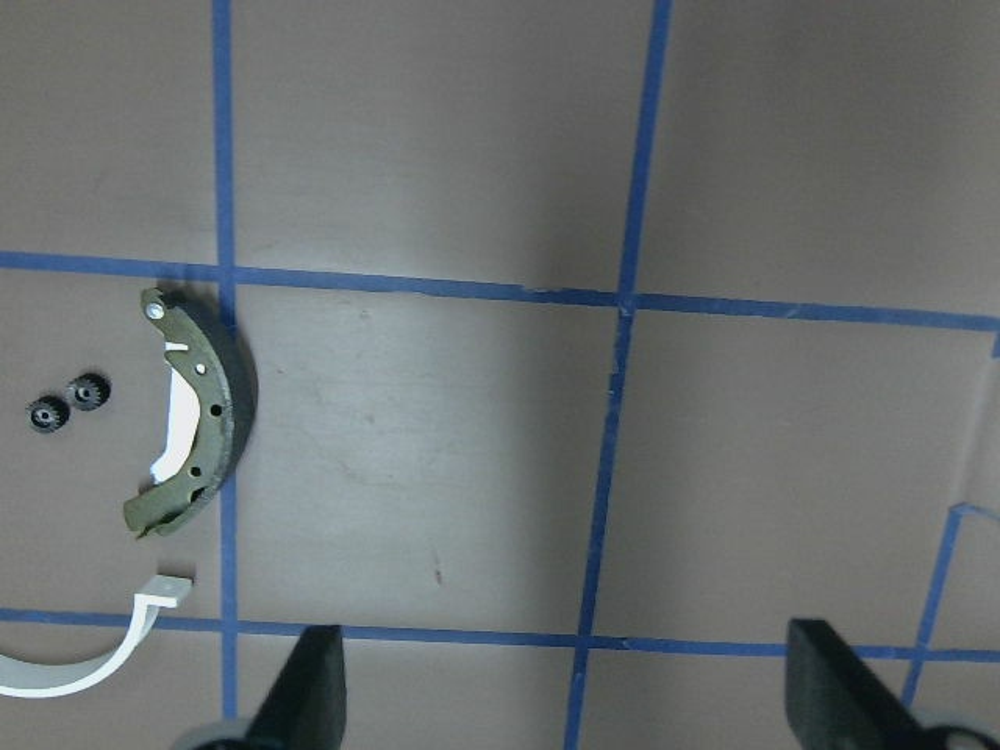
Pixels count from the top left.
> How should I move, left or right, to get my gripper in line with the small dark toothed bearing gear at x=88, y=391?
Left.
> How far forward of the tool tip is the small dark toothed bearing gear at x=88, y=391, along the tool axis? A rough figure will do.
Roughly 27 cm.
